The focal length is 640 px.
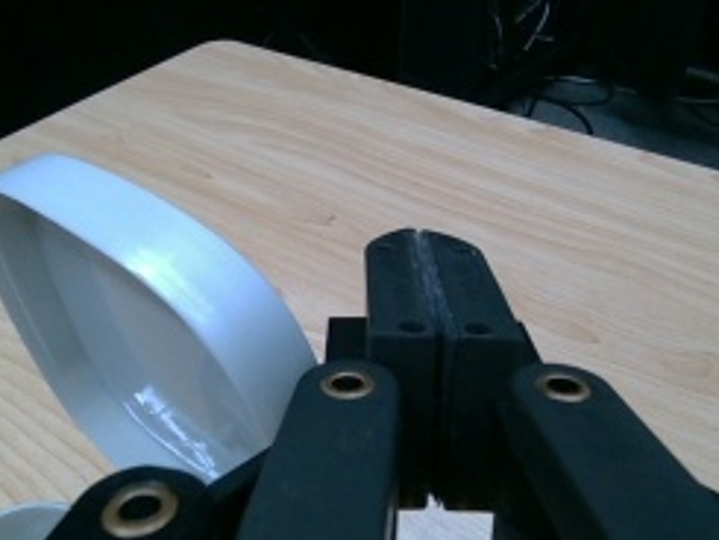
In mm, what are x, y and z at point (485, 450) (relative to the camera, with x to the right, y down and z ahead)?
(16, 23, 80)

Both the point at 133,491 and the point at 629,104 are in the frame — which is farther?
the point at 629,104

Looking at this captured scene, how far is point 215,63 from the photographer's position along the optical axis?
55.0cm

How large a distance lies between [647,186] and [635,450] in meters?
0.362

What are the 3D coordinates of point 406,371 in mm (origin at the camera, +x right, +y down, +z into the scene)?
(6, 13, 79)

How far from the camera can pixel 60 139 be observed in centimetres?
46.4

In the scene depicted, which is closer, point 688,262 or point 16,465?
point 16,465

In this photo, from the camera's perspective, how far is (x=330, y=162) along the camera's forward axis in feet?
1.379

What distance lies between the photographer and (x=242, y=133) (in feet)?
1.501

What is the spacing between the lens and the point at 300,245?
0.359 meters

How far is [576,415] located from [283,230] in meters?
0.314

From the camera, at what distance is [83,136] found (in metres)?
0.465

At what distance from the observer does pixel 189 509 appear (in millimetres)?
57

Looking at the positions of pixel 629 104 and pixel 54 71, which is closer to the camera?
pixel 54 71

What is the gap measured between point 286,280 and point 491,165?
0.160 metres

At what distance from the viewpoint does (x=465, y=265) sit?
9.6cm

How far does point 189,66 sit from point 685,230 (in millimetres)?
416

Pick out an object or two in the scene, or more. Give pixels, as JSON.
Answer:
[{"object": "lid", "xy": [136, 315]}]
